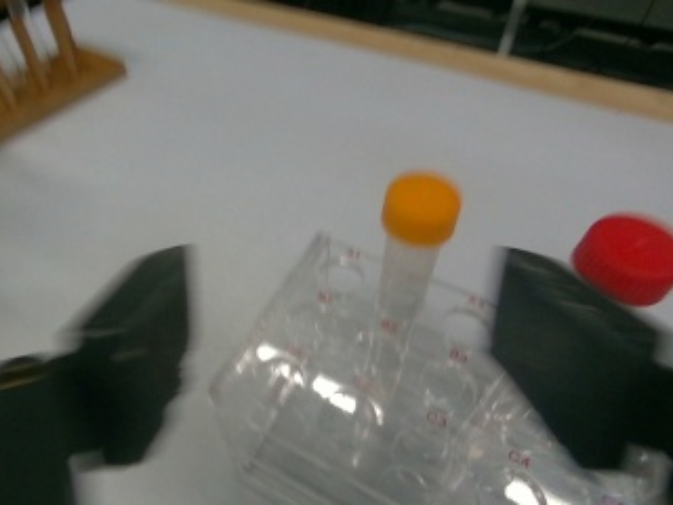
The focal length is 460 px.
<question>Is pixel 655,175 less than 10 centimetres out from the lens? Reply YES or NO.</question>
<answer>NO</answer>
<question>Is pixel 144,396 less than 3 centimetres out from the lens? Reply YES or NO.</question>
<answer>NO</answer>
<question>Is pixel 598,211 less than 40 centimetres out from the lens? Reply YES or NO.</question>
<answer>YES</answer>
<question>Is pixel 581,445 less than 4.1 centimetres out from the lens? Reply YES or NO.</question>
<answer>NO</answer>
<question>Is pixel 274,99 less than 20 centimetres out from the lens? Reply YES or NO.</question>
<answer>NO</answer>
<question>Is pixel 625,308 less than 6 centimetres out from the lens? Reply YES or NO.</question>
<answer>NO</answer>
